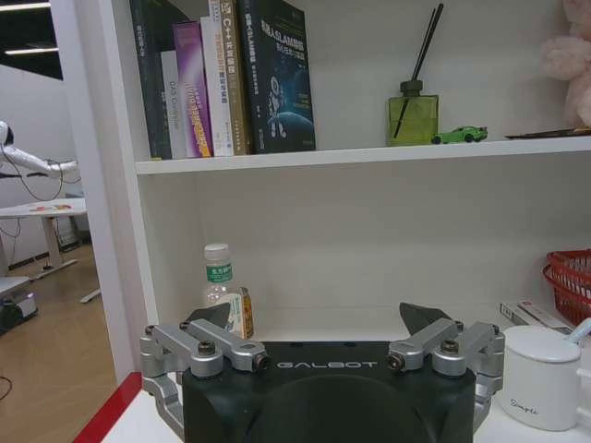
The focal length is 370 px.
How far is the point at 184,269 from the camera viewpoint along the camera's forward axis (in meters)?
0.657

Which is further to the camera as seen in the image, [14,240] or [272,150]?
[14,240]

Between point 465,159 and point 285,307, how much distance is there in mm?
452

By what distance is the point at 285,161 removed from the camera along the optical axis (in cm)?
49.0

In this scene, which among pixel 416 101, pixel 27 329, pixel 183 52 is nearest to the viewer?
pixel 183 52

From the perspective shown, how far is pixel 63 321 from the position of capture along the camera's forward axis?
2.442m

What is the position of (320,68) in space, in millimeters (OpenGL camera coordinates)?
(43, 291, -666)

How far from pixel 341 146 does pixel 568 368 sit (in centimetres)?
46.9

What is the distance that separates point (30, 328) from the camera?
2380 mm

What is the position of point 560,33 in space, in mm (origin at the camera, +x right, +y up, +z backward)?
(443, 327, -611)

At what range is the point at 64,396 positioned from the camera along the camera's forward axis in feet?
5.461

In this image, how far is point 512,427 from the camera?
42.4cm

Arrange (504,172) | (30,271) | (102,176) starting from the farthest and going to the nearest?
(30,271), (102,176), (504,172)

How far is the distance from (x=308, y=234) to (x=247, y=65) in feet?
1.139

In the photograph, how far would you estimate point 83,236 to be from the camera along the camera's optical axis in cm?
446.4

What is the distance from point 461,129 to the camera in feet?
1.628

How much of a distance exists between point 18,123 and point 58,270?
4.750ft

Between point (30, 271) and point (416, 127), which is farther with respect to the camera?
point (30, 271)

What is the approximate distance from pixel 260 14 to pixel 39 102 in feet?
14.498

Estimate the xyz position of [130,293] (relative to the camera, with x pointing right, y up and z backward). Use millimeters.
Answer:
(-369, -148, -803)

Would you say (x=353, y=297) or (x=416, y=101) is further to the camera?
(x=353, y=297)

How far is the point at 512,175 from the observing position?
2.251ft

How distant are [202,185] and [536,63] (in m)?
0.650
